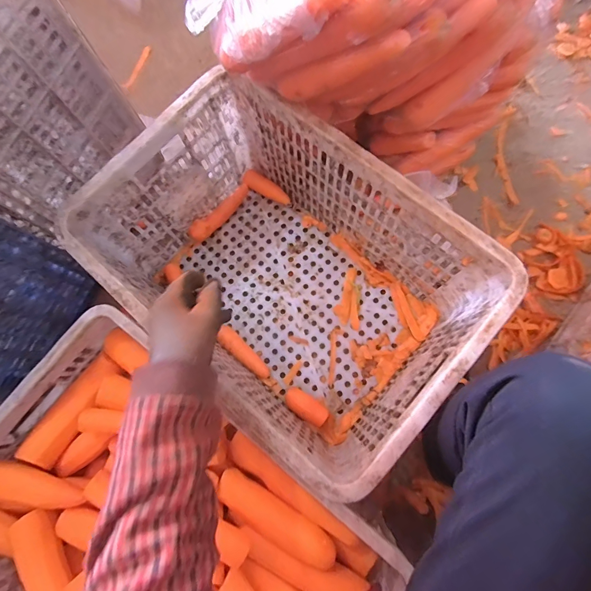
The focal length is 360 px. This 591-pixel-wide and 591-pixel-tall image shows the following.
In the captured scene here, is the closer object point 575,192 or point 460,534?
point 460,534

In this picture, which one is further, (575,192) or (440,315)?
(575,192)

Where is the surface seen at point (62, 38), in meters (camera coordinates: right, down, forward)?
(-0.318, -0.351, 0.496)

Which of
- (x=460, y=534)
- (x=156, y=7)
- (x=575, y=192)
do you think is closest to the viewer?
(x=460, y=534)

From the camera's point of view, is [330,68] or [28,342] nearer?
[330,68]

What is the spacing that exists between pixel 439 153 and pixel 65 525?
31.29 inches

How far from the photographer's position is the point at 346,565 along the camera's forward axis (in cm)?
45.1

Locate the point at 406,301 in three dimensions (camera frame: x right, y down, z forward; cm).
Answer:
(21.3, 1.1, 69.4)

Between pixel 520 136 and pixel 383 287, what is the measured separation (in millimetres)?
461

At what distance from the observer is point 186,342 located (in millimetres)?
325

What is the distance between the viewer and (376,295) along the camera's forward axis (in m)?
0.700

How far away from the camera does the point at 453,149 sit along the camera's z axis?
0.666 meters

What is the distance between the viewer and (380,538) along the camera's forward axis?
388 mm

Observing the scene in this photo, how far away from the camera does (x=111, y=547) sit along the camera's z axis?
25.5cm

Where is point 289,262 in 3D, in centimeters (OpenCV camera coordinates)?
(-1.1, -6.6, 72.5)

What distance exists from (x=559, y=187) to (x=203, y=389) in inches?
31.36

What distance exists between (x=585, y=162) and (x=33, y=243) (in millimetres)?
1046

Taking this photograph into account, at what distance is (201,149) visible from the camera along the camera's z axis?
60.3 cm

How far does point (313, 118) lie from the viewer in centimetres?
50.5

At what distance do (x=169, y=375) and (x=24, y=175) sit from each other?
1.403 feet

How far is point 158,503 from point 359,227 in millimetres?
506

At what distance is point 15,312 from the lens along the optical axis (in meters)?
0.572

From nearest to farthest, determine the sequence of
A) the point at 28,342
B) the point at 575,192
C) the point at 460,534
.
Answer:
the point at 460,534, the point at 28,342, the point at 575,192
